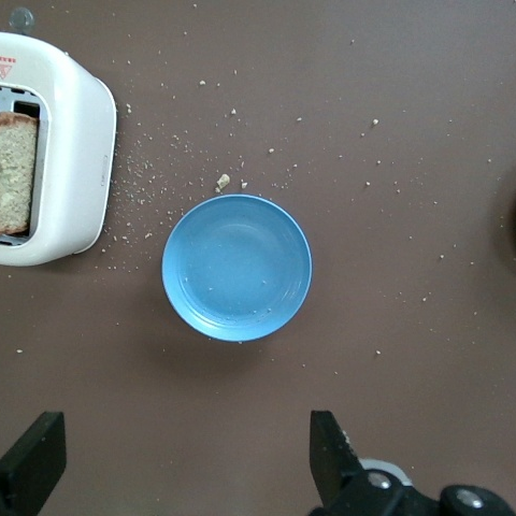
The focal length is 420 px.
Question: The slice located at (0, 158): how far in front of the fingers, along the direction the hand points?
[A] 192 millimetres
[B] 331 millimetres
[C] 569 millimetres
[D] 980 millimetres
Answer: A

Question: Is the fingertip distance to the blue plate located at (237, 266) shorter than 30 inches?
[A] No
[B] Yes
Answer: B

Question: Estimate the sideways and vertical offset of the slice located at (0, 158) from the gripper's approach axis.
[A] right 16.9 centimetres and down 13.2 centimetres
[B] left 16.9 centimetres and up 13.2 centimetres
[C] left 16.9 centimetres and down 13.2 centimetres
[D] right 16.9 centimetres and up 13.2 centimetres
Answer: B

